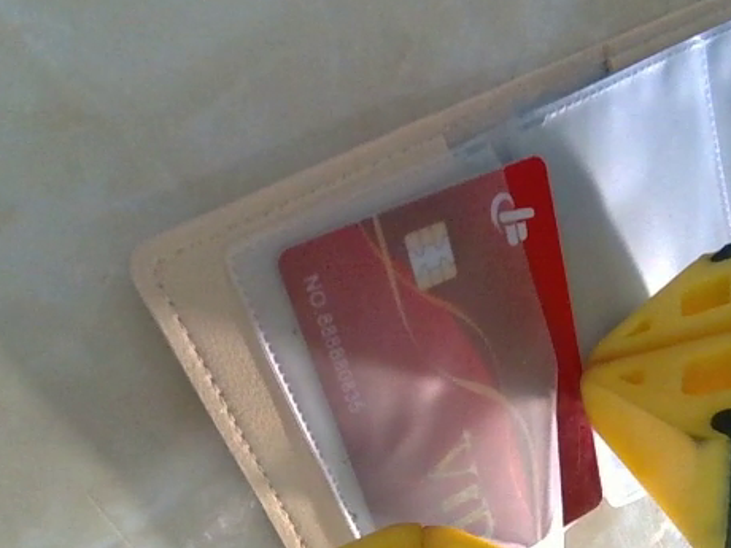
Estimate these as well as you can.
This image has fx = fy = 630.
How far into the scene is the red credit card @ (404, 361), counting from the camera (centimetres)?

11.8 centimetres

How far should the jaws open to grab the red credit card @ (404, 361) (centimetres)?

5.3 centimetres

